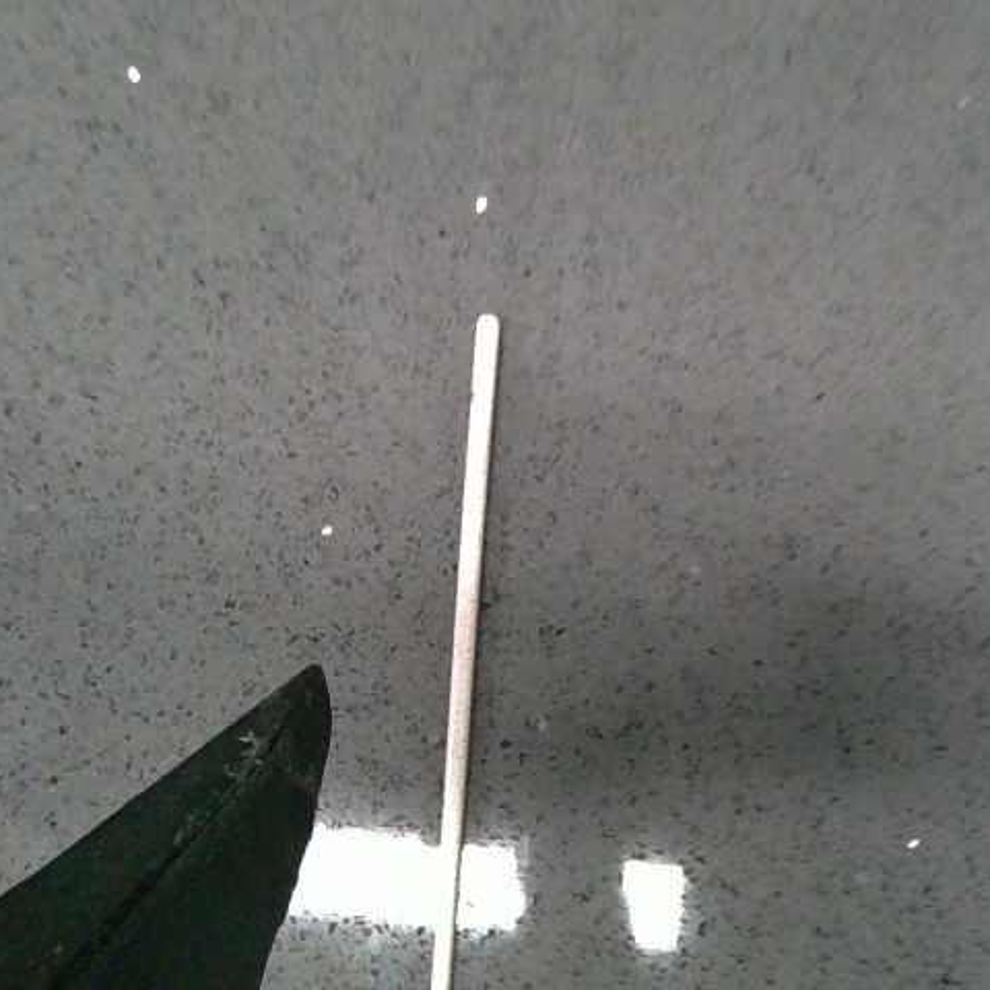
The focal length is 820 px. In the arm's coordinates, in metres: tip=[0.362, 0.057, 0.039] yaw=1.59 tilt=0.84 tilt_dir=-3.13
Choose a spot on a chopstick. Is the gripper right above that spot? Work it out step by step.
Chopstick: at (465, 619)
Going straight down, the gripper lands at: (604, 736)
Gap right in the picture ~ -0.041 m
Gap up in the picture ~ 0.032 m
Picture right, in the arm's axes = (cos(yaw), sin(yaw)) = (cos(1.59), sin(1.59)) = (-0.019, 1.000)
Picture up, in the arm's axes = (-sin(yaw), cos(yaw)) = (-1.000, -0.019)
Move = gap right * picture right + gap up * picture up = -0.041 * (-0.019, 1.000) + 0.032 * (-1.000, -0.019) = (-0.031, -0.042) m
Target = tip + move = (0.362, 0.057) + (-0.031, -0.042) = (0.331, 0.015) m
Length of the move = sqrt((-0.031)**2 + (-0.042)**2) = 0.052 m
Lined up (within 0.02 m)? 0.052 >= 0.02, so no
